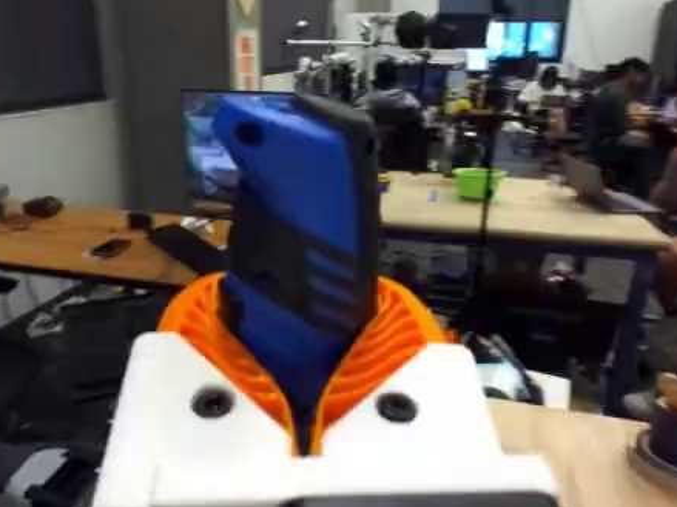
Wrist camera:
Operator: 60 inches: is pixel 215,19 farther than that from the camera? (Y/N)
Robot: Y
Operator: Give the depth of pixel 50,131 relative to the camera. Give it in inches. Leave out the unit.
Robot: 97.4
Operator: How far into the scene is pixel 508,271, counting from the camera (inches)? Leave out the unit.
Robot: 107.2
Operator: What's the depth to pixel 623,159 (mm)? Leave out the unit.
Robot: 5239
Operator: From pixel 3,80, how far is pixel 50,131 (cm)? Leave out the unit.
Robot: 30.2
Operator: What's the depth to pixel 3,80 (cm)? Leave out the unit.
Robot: 223.4
